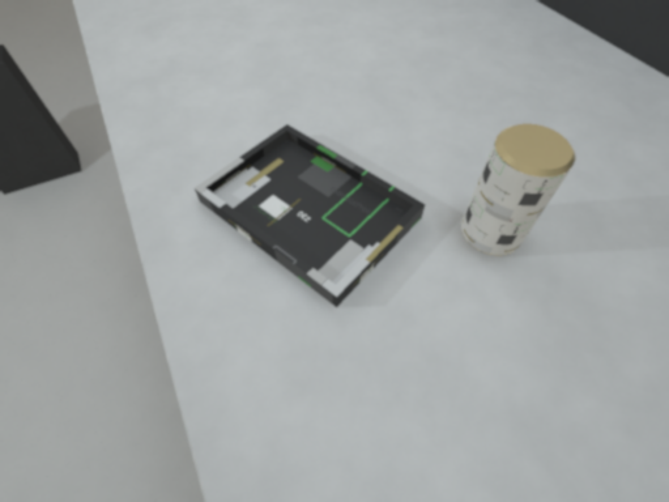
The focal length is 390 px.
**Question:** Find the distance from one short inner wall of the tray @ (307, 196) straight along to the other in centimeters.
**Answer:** 19.3 cm

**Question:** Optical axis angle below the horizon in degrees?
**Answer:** 55 degrees

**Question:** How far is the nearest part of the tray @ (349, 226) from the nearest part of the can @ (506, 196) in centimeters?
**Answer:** 4.3 cm

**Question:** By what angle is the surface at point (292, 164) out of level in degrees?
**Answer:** 0 degrees

